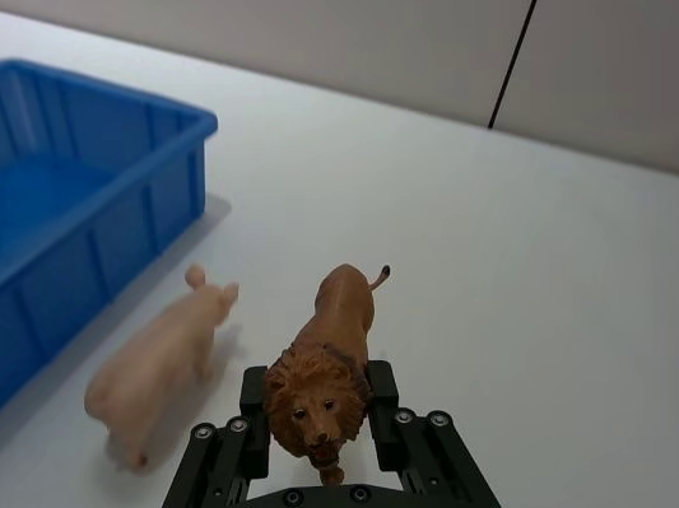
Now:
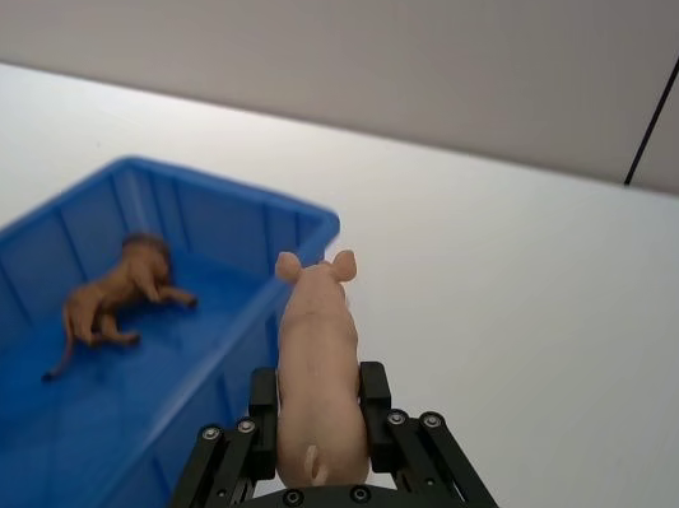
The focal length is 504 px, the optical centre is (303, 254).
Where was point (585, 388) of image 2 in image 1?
[429, 274]
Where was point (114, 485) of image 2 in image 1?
out of view
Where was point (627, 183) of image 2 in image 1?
[490, 127]
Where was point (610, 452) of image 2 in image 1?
[442, 318]
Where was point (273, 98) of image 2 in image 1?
[174, 37]
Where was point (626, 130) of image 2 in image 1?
[488, 77]
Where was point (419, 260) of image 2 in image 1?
[300, 177]
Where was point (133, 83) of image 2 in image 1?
[29, 14]
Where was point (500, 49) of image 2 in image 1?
out of view
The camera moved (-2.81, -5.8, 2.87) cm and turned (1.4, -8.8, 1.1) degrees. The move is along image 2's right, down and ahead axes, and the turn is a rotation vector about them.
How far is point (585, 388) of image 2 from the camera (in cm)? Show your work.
Same point in image 1: (429, 274)
Lens distortion: small
With the camera's turn undone = (429, 274) rotated by (-1.4, 8.8, -1.1) degrees = (516, 284)
Disparity in y = 284 - 388 = -104 px
Pixels from centre = 284 - 254 = 30 px
Depth = (focal length * move down - pixels from centre * move ahead) / disparity = (504 * (-5.8) - 30 * 2.87) / (-104) = (-2923.2 - 86.1) / (-104) = -3009.3 / (-104) = 28.9 cm
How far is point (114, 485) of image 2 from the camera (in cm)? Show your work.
Same point in image 1: out of view, so can't triangulate
Estimated depth ~ 17.8 cm
